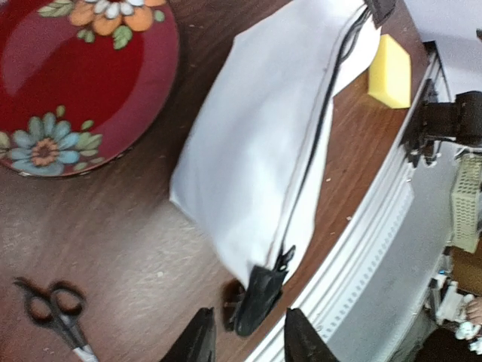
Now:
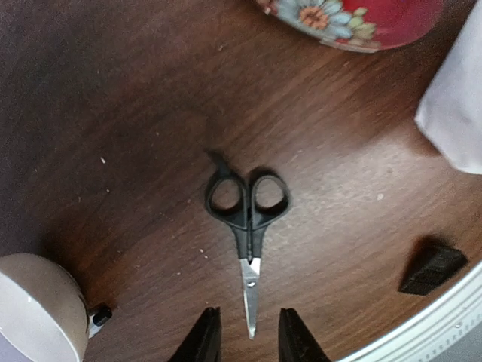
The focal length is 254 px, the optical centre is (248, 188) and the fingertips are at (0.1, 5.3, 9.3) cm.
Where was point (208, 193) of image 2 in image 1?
[27, 310]
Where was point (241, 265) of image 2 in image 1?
[76, 353]
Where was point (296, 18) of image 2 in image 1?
[29, 161]
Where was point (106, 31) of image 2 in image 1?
out of view
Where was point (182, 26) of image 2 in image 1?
out of view
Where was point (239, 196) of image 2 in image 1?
[48, 307]
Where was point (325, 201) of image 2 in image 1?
[113, 292]
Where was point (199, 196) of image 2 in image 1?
[23, 313]
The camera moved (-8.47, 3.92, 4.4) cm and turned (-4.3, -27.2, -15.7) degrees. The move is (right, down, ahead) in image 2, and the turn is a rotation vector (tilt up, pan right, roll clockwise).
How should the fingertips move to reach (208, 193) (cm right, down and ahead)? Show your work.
Match in image 1: (27, 310)
Lens distortion: too large to triangulate
Depth ~ 15.9 cm
Right of the camera = (x - centre x) * depth / focal length = (208 - 248) * 15.9 / 254 = -2.5 cm
Down from the camera = (y - centre y) * depth / focal length = (193 - 188) * 15.9 / 254 = 0.3 cm
From the fingertips = (right, down, depth) - fingertips = (-2.5, 0.3, 15.9) - (0.1, 5.3, 9.3) = (-2.6, -5.0, 6.6) cm
Would closing now pinch that exact spot? no
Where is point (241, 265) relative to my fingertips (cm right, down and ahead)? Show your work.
Match in image 1: (76, 353)
Lens distortion: too large to triangulate
Depth ~ 17.6 cm
Right of the camera ~ -0.5 cm
Down from the camera ~ 5.5 cm
From the fingertips = (right, down, depth) - fingertips = (-0.5, 5.5, 17.6) - (0.1, 5.3, 9.3) = (-0.6, 0.2, 8.3) cm
Would closing now pinch that exact spot? no
